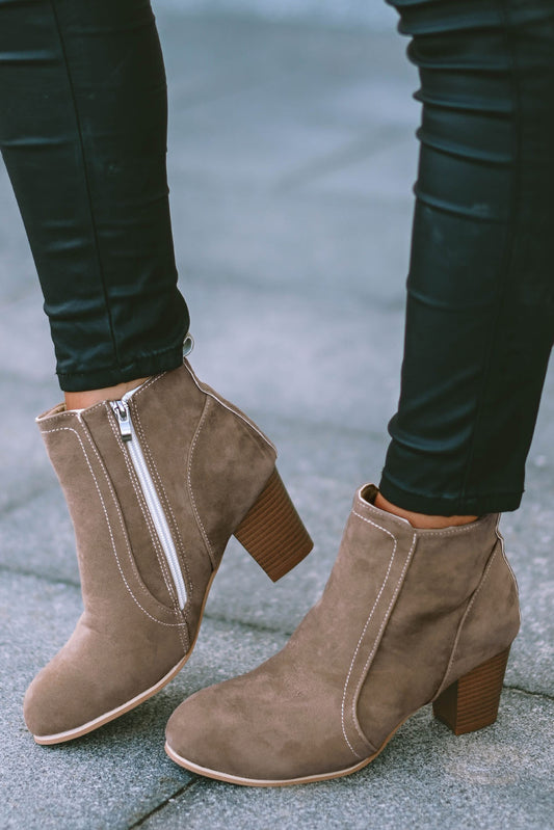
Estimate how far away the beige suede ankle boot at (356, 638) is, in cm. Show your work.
Opposite edges: (487, 515), (262, 785)
Real span ≈ 22.9 cm
Span in the image = √((487 - 262)² + (785 - 515)²) = 351 px
Focal length ≈ 2150 px
Depth = focal length · real span / span in the image = 2150 · 22.9 / 351 = 140.3 cm
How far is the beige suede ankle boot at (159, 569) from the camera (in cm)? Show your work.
Opposite edges: (185, 363), (41, 744)
Real span ≈ 27.3 cm
Span in the image = √((185 - 41)² + (744 - 363)²) = 407 px
Depth = focal length · real span / span in the image = 2150 · 27.3 / 407 = 144.2 cm
